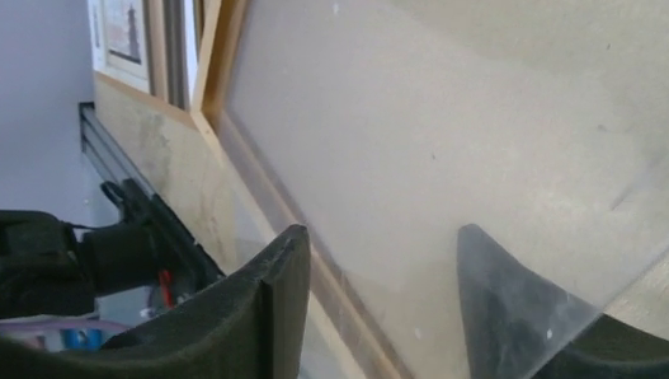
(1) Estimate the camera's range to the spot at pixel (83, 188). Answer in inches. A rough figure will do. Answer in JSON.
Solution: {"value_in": 32}
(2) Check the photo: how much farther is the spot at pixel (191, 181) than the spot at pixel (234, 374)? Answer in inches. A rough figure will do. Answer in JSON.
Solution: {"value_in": 16}
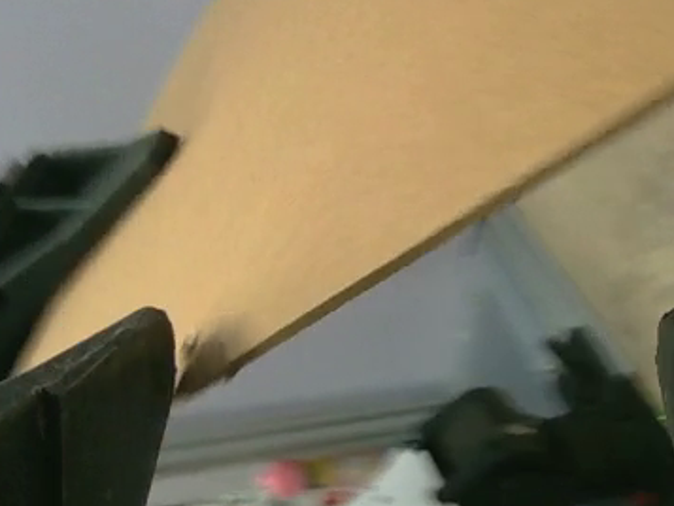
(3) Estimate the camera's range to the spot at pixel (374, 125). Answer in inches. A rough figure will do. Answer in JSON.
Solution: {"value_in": 6}
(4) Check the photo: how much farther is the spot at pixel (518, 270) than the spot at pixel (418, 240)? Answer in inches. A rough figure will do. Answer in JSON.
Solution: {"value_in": 22}
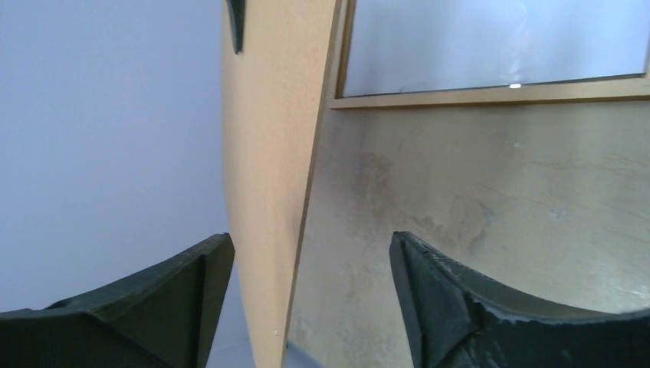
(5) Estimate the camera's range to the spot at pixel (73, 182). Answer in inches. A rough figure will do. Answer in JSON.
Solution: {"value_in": 21}
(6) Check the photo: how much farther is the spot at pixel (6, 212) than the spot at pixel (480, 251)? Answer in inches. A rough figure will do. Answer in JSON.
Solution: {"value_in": 3}
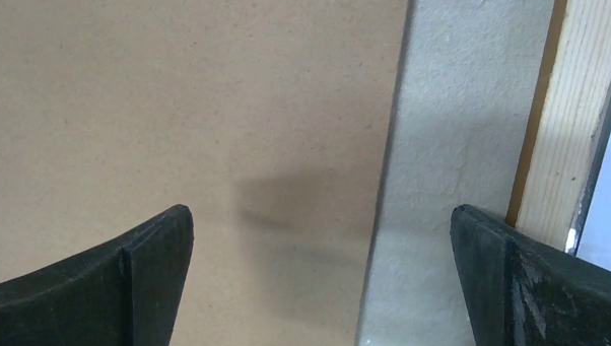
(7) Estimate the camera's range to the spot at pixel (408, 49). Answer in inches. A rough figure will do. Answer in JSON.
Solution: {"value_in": 6}
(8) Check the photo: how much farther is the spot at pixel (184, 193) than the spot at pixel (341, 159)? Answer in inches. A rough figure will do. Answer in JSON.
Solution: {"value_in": 1}
